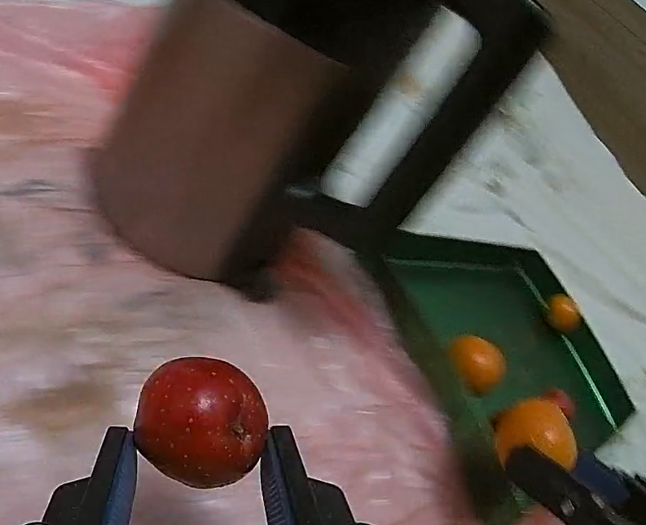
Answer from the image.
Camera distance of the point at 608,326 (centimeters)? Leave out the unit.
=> 59.1
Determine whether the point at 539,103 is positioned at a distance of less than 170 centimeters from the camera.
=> Yes
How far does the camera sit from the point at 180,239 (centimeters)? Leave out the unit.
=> 27.5
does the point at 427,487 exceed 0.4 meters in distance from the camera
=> No
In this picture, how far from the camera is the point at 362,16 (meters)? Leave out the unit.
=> 0.201
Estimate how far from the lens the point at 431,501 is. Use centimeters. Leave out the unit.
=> 24.3
